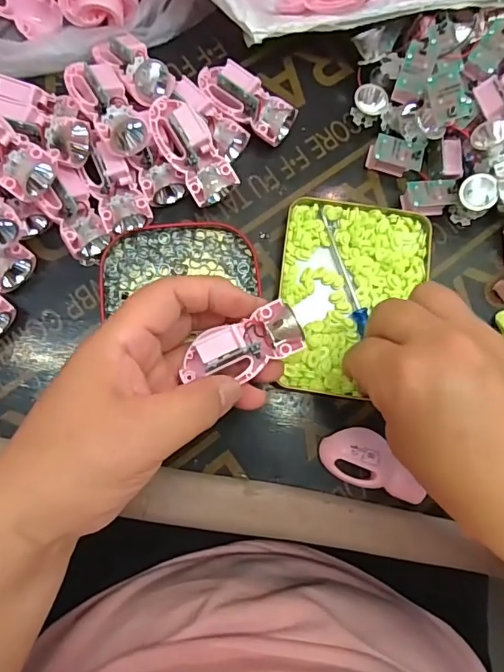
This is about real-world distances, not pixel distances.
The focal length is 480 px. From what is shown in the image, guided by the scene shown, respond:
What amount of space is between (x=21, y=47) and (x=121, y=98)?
0.09 meters

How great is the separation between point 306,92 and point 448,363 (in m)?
0.23

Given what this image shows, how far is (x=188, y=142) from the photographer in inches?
11.30

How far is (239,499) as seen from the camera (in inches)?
11.29

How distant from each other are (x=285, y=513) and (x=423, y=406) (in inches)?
4.83

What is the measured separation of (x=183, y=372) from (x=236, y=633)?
0.18m

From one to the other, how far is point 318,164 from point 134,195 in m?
0.13

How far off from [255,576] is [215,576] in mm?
30

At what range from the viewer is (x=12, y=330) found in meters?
0.30

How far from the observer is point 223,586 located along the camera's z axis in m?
0.34

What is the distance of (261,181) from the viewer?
0.33 metres

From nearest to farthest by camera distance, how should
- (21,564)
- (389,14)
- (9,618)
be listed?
(21,564) < (9,618) < (389,14)

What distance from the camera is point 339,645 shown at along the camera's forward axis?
1.011 ft

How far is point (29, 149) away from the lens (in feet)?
0.89

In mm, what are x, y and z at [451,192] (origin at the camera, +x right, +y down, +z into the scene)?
(133, -96, 320)

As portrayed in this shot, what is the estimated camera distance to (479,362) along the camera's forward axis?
21.2 cm

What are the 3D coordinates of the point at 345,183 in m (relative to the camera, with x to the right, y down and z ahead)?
(0.065, -0.107, 0.334)

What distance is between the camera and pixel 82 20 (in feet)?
1.03

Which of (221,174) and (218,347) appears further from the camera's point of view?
(221,174)

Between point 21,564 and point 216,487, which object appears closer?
point 21,564

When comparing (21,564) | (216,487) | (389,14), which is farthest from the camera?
(389,14)

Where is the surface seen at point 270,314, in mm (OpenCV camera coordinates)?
(10, -12, 262)

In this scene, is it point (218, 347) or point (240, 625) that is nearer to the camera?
point (218, 347)
